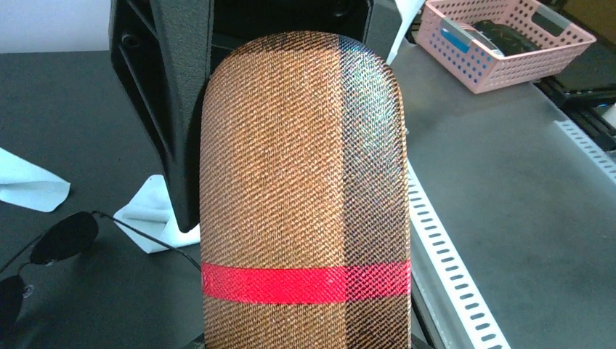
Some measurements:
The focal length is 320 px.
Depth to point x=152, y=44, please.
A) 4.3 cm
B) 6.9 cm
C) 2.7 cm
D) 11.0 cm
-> D
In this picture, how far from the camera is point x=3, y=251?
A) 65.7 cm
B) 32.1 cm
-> B
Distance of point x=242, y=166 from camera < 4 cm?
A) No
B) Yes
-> A
